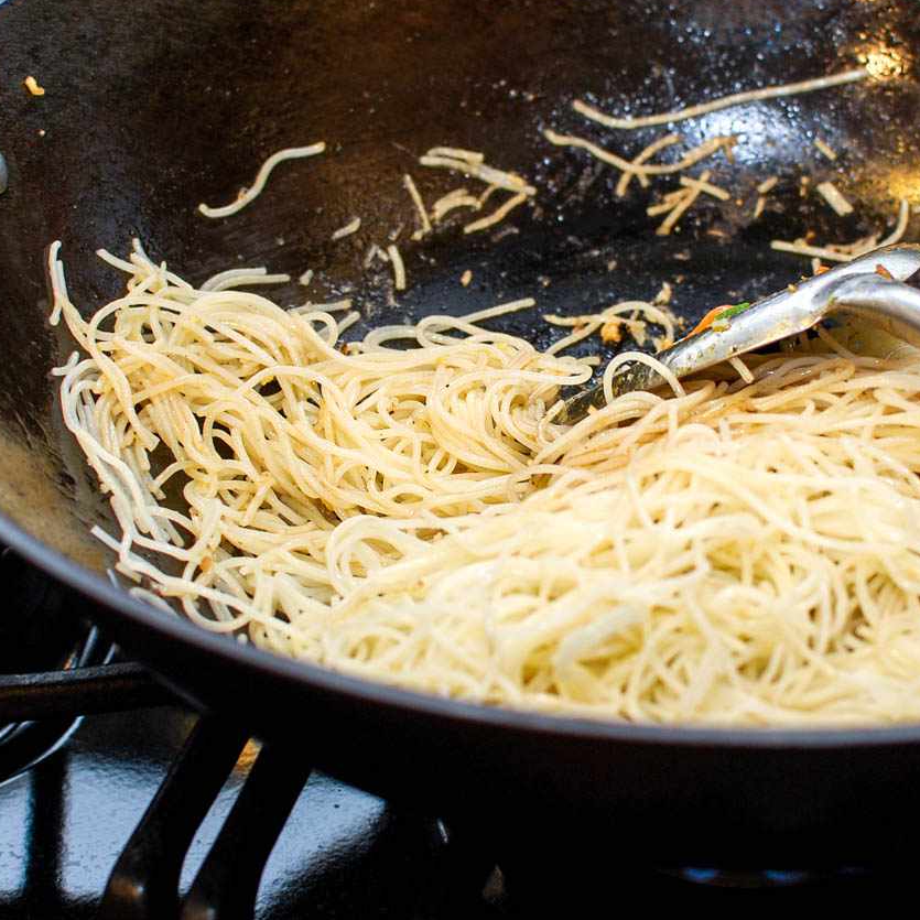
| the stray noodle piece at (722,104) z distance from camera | 51.6 cm |
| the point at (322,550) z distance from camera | 41.4 cm |
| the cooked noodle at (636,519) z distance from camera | 39.8 cm |
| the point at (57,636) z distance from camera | 42.2 cm |
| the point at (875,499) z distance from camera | 39.7 cm |
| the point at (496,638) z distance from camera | 37.1 cm |
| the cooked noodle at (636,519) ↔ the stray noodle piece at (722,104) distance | 15.1 cm |
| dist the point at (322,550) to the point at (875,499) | 10.6 cm |
